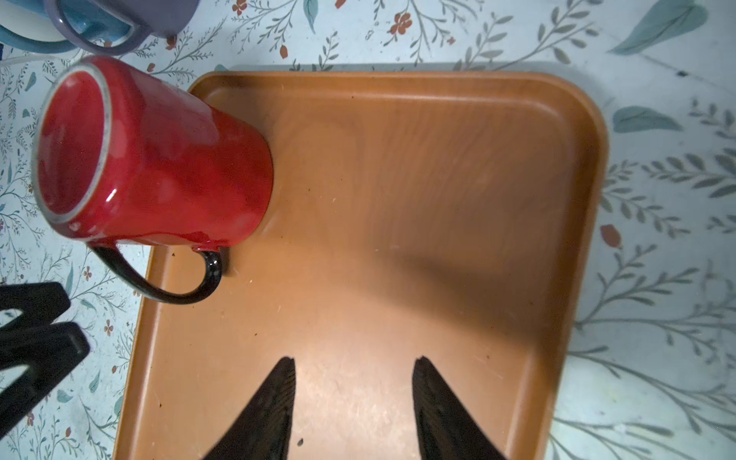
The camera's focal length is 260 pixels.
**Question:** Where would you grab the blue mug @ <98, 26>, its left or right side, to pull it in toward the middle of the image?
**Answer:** right

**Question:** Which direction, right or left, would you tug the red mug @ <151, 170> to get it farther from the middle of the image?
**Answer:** left

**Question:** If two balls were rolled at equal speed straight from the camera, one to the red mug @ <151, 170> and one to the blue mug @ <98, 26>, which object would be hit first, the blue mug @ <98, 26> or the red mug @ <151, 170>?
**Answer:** the red mug

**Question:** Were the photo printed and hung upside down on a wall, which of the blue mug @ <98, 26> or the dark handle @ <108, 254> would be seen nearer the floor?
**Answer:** the blue mug

